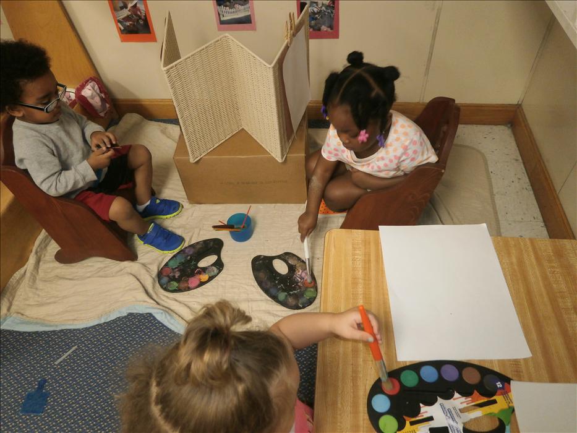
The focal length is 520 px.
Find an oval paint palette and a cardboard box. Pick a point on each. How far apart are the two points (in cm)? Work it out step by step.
Oval paint palette: pixel (190, 268), depth ≈ 168.8 cm
Cardboard box: pixel (244, 171), depth ≈ 173.3 cm
Offset in the image plane ≈ 36.2 cm
Depth offset = 173.3 - 168.8 = 4.5 cm
Distance = sqrt(offset in the image plane^2 + depth offset^2) = sqrt(36.2^2 + 4.5^2) = 36.5 cm
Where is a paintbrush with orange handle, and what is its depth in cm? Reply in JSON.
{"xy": [375, 349], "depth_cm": 90.0}
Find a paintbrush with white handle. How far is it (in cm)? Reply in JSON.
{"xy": [307, 259], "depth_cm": 149.1}
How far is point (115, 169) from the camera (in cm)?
173.6
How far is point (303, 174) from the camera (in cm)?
173.2
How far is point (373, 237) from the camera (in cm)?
106.3
